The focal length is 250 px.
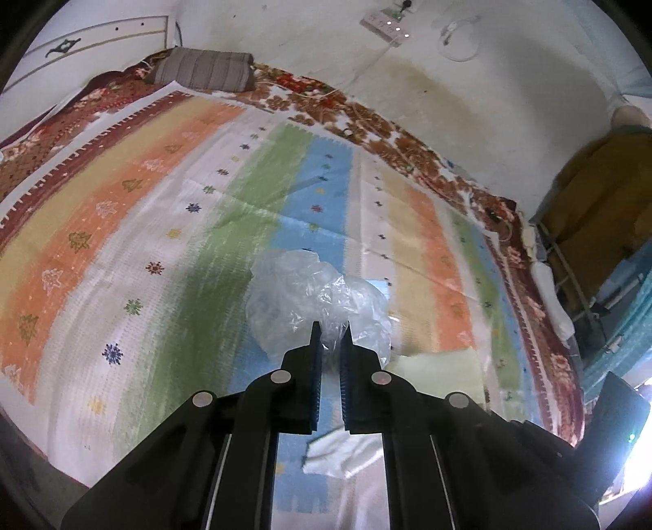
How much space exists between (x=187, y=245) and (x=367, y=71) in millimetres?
957

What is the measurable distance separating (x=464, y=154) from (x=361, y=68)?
59.5 centimetres

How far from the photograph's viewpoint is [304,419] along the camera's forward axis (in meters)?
0.07

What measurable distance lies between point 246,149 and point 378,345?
0.50m

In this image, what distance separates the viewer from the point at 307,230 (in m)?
0.41

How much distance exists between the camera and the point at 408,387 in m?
0.07

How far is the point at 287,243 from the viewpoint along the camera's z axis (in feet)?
1.22

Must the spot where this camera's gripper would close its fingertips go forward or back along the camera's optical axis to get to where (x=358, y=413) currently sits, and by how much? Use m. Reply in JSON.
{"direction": "back", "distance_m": 0.064}

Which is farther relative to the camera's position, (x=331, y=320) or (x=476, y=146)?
(x=476, y=146)

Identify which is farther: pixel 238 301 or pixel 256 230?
pixel 256 230

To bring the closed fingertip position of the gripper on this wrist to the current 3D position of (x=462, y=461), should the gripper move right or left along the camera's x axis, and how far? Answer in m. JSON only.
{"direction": "right", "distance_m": 0.034}

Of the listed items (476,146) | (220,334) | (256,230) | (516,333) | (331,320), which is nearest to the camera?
(331,320)

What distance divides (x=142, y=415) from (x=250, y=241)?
0.875 feet

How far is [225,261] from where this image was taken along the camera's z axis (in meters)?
0.30

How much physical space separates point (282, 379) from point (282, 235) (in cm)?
31.9

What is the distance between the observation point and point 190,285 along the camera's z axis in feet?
0.86

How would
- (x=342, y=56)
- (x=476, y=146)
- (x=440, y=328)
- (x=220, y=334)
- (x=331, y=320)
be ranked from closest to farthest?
(x=331, y=320), (x=220, y=334), (x=440, y=328), (x=342, y=56), (x=476, y=146)

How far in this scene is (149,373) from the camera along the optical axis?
183mm

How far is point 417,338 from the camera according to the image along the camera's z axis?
37.7 centimetres

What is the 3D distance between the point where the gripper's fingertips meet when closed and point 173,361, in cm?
18.4

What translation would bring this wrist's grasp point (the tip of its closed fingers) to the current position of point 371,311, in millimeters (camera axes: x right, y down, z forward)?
(26, -9, 21)

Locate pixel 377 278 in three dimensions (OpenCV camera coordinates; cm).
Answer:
(7.9, 1.5, 41.5)

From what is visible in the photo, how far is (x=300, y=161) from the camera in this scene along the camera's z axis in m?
0.54

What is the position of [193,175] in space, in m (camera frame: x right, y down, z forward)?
(-0.236, -0.164, 0.366)

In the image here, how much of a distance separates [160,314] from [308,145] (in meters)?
0.54

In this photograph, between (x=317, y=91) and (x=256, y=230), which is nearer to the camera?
(x=256, y=230)

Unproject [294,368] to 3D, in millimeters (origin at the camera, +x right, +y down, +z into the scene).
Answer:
(-13, 36, 86)
